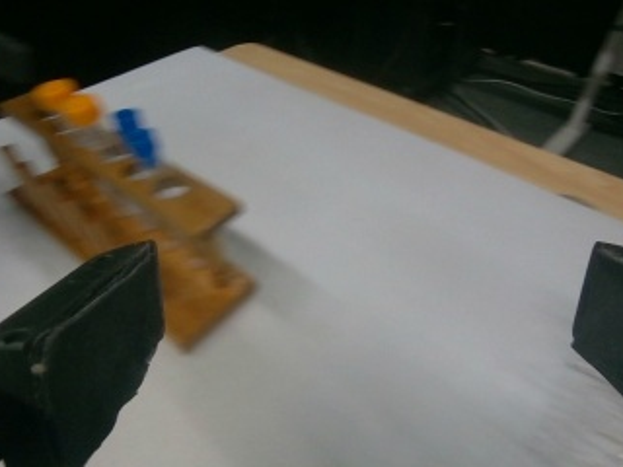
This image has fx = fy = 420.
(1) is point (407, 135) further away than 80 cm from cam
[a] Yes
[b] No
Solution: [b]
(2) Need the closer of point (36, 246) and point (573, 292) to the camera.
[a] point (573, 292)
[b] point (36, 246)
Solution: [a]
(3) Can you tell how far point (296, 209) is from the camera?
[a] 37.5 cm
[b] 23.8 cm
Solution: [a]
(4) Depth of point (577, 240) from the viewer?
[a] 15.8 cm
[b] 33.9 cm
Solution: [b]
